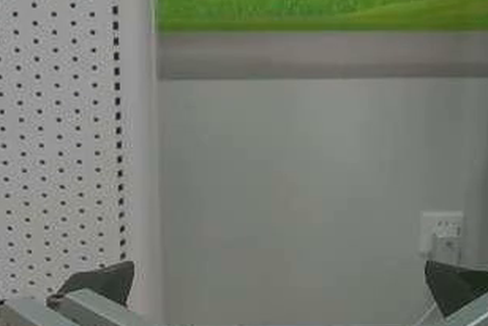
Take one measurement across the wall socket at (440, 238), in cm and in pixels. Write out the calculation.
Actual size ≈ 8.1 cm
Edge pixels: (420, 238), (463, 238)
Size in the image = 463 - 420 = 43 px
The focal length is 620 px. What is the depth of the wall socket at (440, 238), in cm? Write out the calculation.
Distance from the camera = focal length × actual size / size in the image = 620 × 8.1 / 43 = 116.8 cm
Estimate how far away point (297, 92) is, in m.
1.12
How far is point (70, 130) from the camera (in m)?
0.57
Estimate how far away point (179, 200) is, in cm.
114.5
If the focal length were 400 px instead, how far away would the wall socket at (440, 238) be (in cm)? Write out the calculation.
Distance from the camera = focal length × actual size / size in the image = 400 × 8.1 / 43 = 75.3 cm
